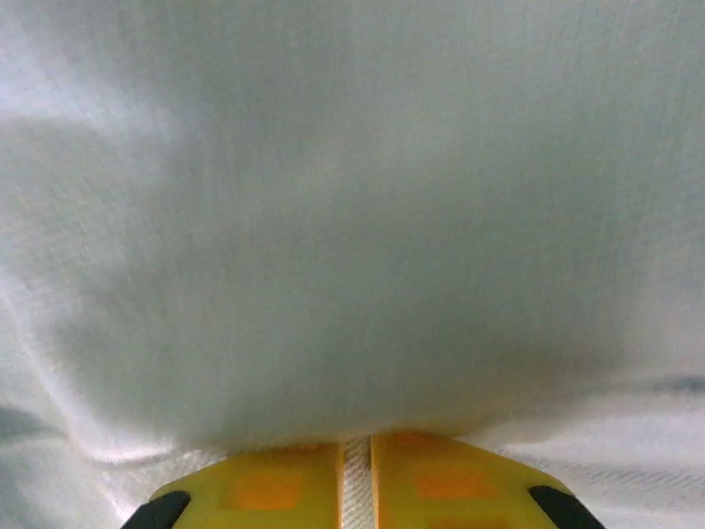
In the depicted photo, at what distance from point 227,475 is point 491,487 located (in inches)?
1.54

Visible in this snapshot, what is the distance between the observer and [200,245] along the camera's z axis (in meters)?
0.07

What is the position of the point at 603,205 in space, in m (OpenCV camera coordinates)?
(0.039, -0.009, 0.070)

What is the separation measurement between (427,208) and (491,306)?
0.02 meters

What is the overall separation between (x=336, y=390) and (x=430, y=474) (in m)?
0.02

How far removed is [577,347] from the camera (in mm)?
82

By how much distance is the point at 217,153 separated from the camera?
0.223ft

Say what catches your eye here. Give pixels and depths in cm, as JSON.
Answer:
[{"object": "trousers", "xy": [349, 199], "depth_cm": 7.0}]

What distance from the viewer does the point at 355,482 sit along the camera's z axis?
0.09 m

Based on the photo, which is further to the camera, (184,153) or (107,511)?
(107,511)

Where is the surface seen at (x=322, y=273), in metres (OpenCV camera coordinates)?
(-0.005, 0.002, 0.076)

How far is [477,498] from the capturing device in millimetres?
61

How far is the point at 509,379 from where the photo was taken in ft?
0.28

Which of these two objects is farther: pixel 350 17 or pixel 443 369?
pixel 443 369

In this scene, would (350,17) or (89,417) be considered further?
(89,417)

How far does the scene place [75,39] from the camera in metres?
0.06

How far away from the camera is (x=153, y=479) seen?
0.10m
